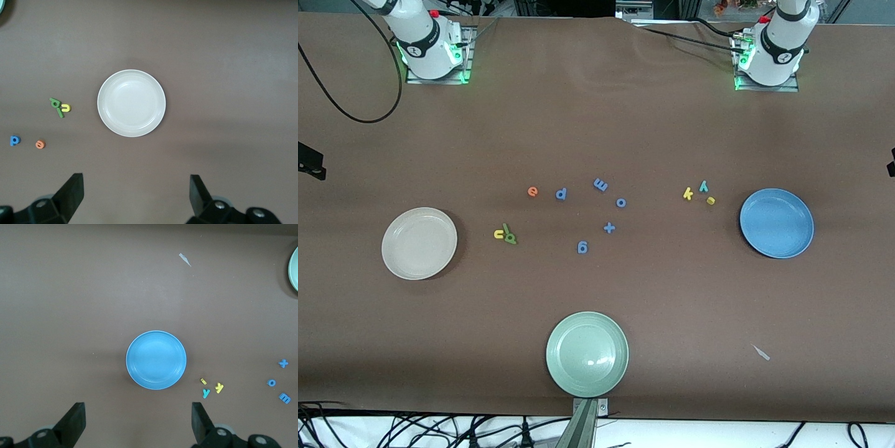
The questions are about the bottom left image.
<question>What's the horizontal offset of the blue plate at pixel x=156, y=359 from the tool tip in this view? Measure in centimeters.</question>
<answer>Right by 3.1 cm.</answer>
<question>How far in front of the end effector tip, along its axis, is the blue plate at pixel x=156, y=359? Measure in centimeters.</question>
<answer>Approximately 44.3 cm.</answer>
